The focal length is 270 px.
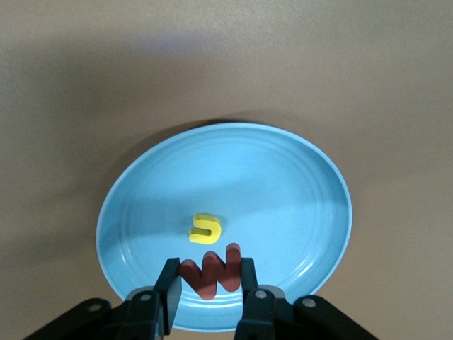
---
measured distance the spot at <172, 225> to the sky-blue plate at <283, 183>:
9.4 cm
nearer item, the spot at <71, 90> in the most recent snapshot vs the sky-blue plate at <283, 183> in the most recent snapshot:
The spot at <71, 90> in the most recent snapshot
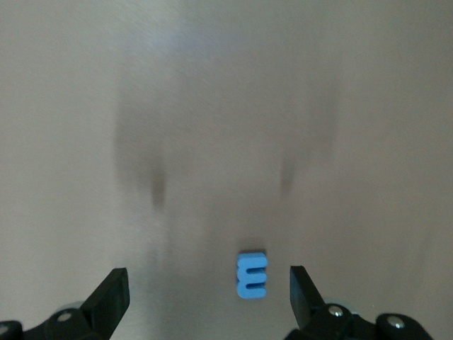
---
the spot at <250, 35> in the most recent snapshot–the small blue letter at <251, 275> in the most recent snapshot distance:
17.6 cm
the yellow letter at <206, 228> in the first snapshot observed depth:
21.9 cm
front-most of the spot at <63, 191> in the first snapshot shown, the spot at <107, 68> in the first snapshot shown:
The spot at <107, 68> in the first snapshot shown
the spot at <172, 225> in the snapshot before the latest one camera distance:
21.9 cm
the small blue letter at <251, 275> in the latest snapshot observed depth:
21.3 cm
